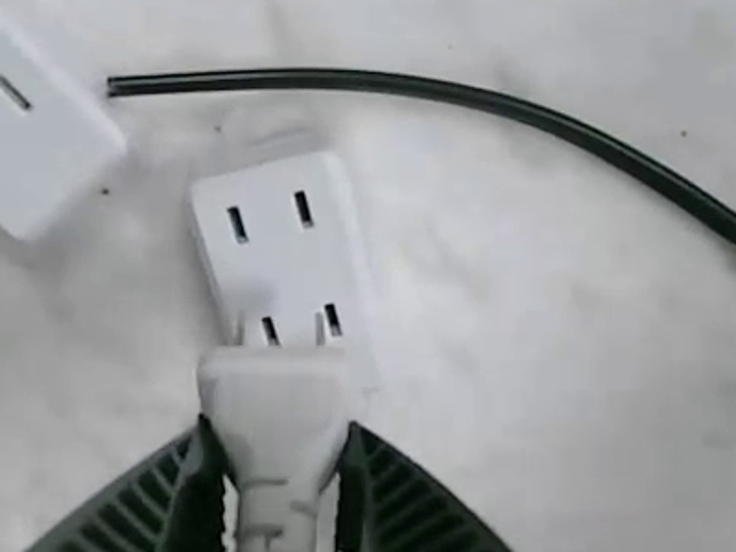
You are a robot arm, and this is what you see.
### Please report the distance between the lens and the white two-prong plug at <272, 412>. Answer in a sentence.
The depth is 4.8 inches.

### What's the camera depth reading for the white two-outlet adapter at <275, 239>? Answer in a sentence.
It's about 6.0 inches away.

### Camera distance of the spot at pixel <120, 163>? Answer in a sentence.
The depth is 5.6 inches.

